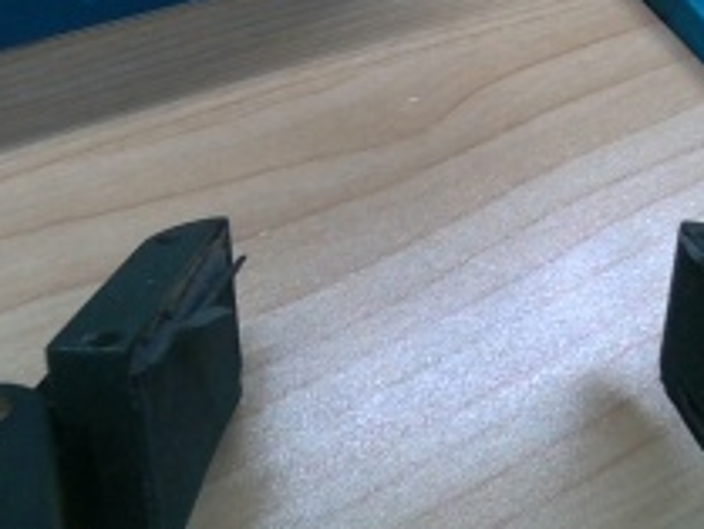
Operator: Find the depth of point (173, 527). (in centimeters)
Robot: 7.5 cm
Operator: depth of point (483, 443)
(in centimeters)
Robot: 10.5 cm
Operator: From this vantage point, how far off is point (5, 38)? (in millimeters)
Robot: 142 mm
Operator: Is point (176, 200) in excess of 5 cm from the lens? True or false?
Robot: True
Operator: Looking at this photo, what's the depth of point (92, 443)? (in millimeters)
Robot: 70 mm
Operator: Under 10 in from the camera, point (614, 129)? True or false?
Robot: True
